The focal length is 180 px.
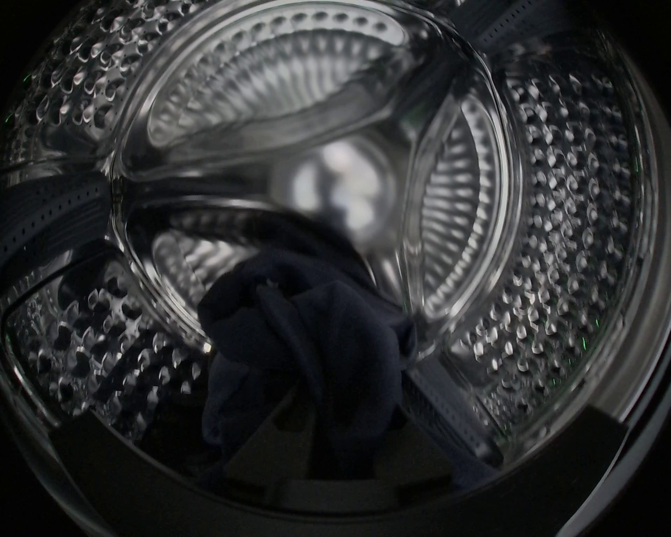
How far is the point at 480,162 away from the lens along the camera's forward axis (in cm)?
15.5

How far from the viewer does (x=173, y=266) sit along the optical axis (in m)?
0.165

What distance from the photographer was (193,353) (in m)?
0.181

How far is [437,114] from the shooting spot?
0.125 m
